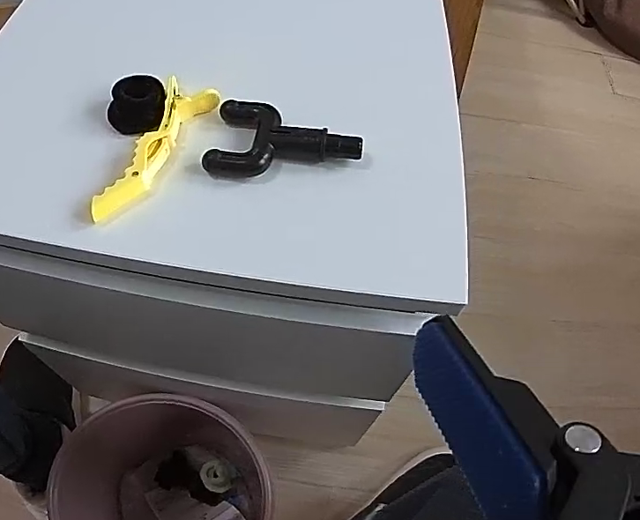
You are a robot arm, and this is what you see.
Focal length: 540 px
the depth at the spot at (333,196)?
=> The depth is 28.1 cm.
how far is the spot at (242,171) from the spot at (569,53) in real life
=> Estimated: 108.6 cm.
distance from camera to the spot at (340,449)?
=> Its depth is about 67.9 cm.
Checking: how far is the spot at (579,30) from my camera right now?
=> Depth: 112.2 cm.
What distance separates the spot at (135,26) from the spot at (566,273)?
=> Straight line: 73.6 cm.
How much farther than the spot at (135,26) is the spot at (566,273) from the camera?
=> 46.7 cm farther.
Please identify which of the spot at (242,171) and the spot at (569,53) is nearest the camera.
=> The closer one is the spot at (242,171).
